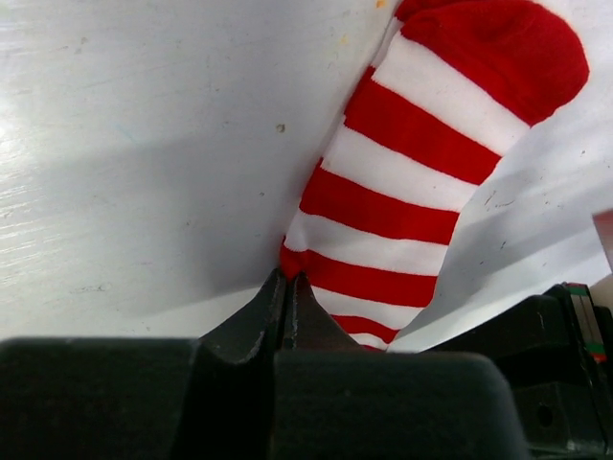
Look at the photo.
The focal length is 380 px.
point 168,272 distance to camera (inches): 5
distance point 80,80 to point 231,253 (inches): 3
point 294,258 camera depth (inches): 6
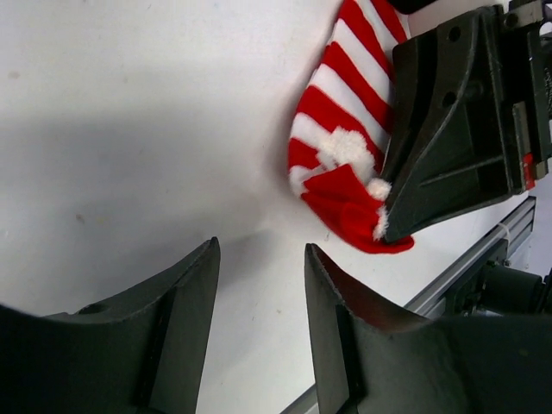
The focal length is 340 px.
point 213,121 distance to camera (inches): 6
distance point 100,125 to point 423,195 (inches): 6
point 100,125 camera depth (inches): 5
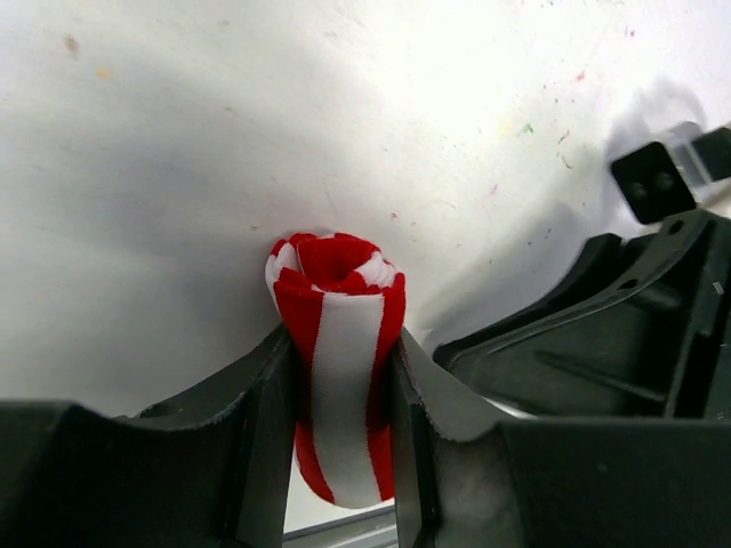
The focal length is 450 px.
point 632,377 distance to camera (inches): 7
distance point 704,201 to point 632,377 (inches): 4
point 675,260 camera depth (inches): 7
